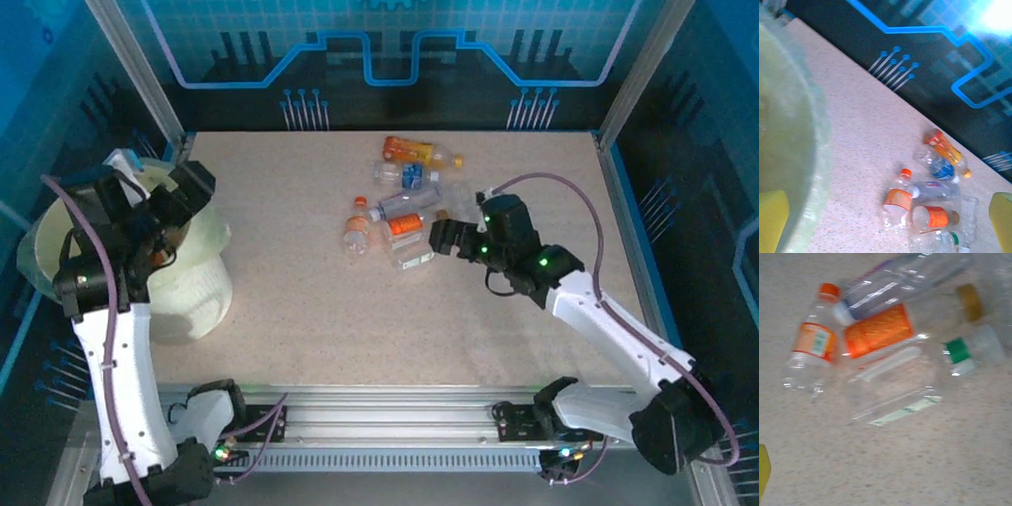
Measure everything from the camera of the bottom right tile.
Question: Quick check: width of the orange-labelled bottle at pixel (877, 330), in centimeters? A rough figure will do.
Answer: Close to 4 centimeters.

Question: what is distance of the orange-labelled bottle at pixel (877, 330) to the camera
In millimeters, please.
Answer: I'd estimate 275 millimeters.

